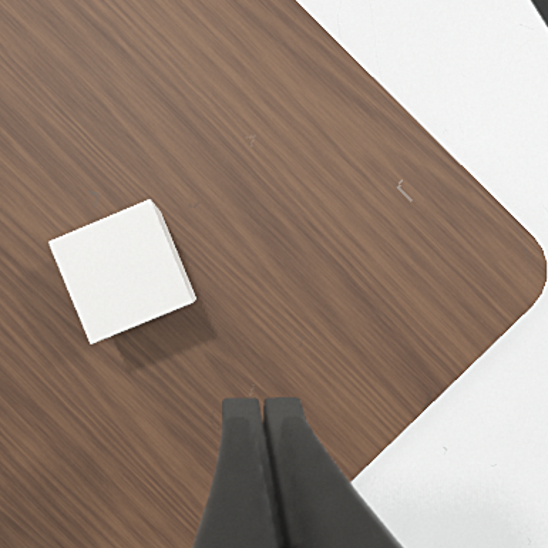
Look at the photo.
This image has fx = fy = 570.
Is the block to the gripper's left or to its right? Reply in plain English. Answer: The block is positioned to the gripper's left.
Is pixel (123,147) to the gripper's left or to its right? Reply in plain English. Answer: Pixel (123,147) is positioned to the gripper's left.
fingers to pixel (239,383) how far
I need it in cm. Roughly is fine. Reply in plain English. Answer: Distance from the fingertips to pixel (239,383): 7 centimeters.
